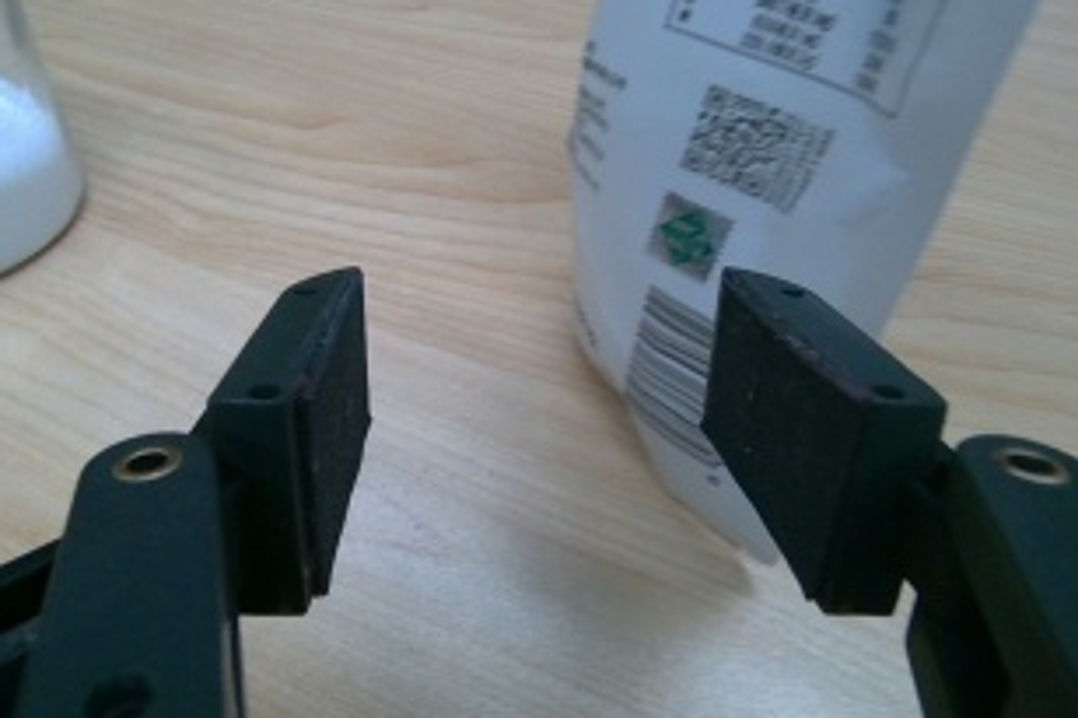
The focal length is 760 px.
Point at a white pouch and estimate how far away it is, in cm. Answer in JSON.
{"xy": [817, 5], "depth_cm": 10.9}
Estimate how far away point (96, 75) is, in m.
0.279
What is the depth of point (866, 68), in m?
0.107
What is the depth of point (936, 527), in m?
0.068
